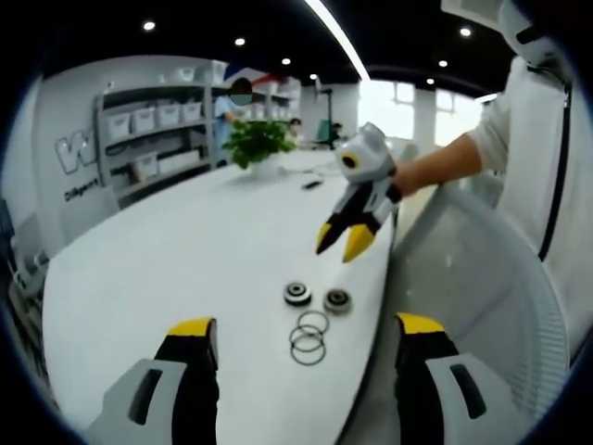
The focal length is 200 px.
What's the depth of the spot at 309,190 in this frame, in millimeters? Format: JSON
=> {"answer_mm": 767}
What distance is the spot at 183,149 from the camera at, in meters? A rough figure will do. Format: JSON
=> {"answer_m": 2.39}
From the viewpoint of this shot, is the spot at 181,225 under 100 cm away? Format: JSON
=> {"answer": true}
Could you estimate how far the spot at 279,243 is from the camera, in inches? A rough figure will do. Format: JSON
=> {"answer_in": 17}
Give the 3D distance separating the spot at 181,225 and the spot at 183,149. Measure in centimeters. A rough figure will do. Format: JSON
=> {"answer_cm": 258}
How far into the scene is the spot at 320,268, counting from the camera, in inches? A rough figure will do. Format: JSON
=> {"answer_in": 14}
